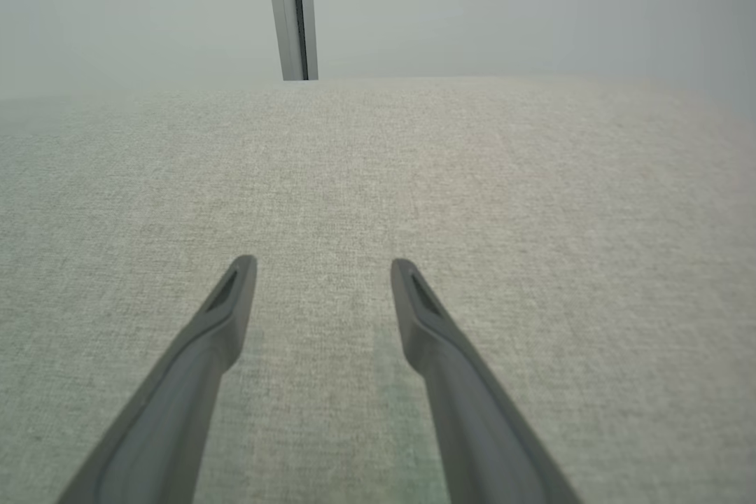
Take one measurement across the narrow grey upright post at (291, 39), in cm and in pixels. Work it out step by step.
Actual size ≈ 6.3 cm
Edges: (277, 41), (315, 38)
Size in the image = √((315 - 277)² + (41 - 38)²) = 38 px
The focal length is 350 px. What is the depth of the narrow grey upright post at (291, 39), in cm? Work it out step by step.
Distance = focal length · actual size / size in the image = 350 · 6.3 / 38 = 58.0 cm
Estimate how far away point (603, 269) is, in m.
0.143
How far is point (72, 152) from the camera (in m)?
0.231
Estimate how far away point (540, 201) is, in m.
0.173
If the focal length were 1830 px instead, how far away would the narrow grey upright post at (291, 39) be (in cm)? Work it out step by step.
Distance = focal length · actual size / size in the image = 1830 · 6.3 / 38 = 303.4 cm
